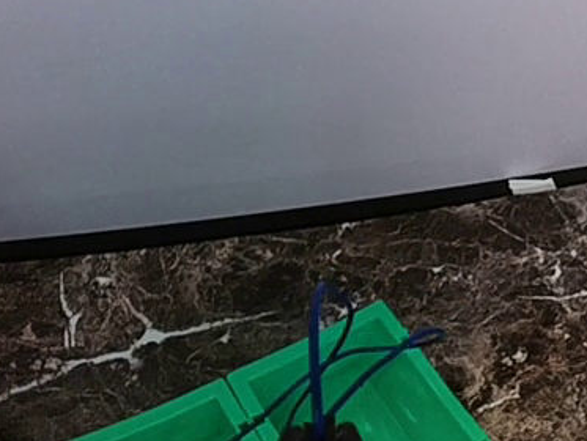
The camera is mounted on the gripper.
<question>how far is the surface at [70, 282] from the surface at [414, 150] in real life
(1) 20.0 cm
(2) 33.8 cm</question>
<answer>(2)</answer>
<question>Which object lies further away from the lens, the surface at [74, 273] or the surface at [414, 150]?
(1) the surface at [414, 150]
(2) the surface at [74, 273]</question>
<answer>(1)</answer>
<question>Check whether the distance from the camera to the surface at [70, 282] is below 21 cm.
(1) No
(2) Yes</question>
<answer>(1)</answer>
